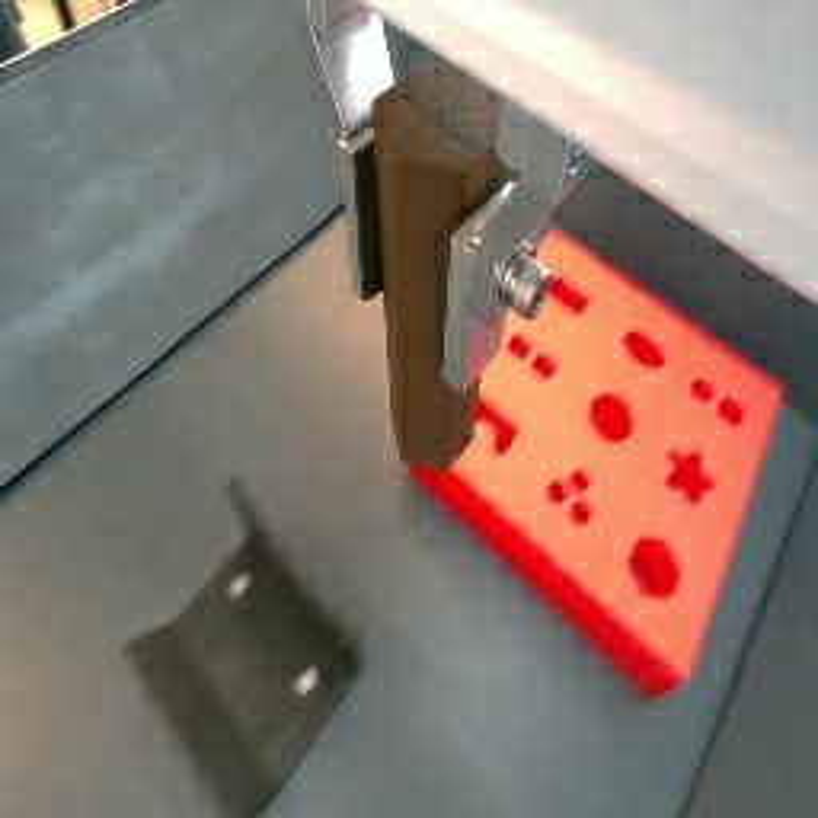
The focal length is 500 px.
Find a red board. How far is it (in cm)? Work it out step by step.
Position in the image: (615, 458)
Edges: (531, 579), (704, 333)
Size in pixels = √((704 - 531)² + (579 - 333)²) = 301 px
Physical size ≈ 23.7 cm
Distance from the camera = focal length × physical size / size in pixels = 500 × 23.7 / 301 = 39.4 cm
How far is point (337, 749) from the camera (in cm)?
34.3
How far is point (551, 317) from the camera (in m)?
0.447
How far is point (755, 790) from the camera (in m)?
0.318
